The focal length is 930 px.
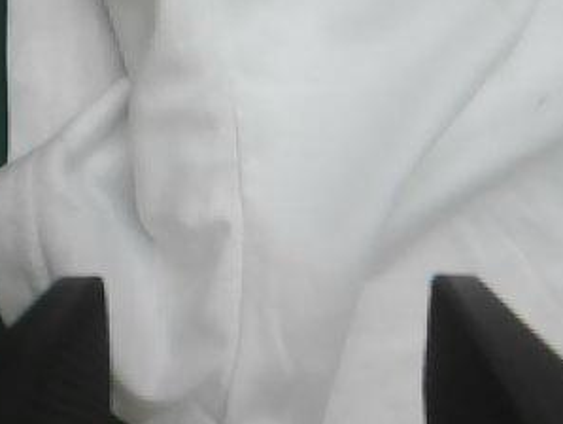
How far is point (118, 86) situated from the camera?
0.933 ft

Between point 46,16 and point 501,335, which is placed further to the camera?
point 46,16

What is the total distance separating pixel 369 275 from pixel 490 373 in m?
0.21

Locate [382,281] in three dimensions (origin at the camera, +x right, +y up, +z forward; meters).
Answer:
(0.032, -0.021, 0.301)

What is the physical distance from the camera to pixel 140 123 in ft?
0.89

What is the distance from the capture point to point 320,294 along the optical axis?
26.4 cm

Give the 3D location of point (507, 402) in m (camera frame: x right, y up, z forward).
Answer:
(0.021, -0.017, 0.090)

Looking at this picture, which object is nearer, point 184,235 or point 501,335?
point 501,335

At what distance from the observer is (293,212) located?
0.894ft

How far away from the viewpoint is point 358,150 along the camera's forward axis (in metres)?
0.29

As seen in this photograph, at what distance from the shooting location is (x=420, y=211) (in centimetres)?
29.9

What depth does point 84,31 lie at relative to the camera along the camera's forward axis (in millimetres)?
289

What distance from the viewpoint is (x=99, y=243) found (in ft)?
0.88

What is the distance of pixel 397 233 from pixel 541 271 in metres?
0.05

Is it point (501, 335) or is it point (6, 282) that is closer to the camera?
point (501, 335)

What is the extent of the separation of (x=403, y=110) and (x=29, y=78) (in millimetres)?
118

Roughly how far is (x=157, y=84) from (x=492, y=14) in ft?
0.36

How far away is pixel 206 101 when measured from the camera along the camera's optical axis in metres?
0.27

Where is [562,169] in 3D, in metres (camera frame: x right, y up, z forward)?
(0.090, 0.014, 0.303)

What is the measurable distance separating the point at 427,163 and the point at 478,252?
0.106 ft
